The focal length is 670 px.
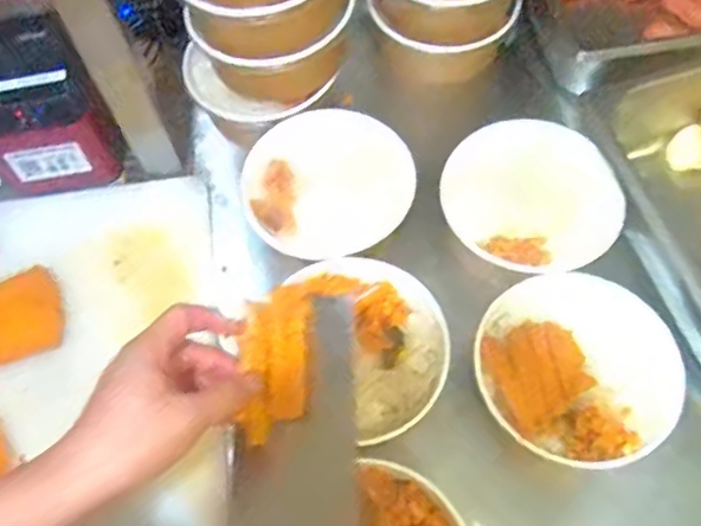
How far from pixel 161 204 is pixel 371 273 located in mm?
231

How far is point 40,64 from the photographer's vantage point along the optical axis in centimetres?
66.9

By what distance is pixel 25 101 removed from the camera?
2.126 feet

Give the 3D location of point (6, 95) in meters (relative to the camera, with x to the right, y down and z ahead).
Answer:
(-0.334, -0.163, 0.645)

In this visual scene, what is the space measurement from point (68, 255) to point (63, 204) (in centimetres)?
6.4

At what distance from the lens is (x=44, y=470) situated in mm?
359

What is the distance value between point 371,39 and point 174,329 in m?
0.43

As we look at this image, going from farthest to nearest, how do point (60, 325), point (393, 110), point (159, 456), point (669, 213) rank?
1. point (393, 110)
2. point (669, 213)
3. point (60, 325)
4. point (159, 456)

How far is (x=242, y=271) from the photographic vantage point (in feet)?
2.22

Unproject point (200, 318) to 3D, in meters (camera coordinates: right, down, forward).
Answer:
(-0.100, 0.037, 0.446)

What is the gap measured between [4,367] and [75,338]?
67 mm

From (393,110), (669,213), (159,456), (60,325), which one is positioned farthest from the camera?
(393,110)

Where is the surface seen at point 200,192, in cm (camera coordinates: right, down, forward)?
(-15.4, -7.2, 68.7)

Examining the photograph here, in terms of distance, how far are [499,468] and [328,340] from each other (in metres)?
0.30

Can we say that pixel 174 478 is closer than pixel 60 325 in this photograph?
Yes

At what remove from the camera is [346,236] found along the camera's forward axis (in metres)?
0.62

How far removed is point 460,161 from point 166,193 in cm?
29.2

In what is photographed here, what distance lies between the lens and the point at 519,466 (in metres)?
0.65

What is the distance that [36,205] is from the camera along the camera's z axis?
68.3 centimetres

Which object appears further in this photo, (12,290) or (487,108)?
(487,108)

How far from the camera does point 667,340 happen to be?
1.793 ft

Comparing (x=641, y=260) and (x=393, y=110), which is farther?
(x=393, y=110)

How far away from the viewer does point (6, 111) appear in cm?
64.2
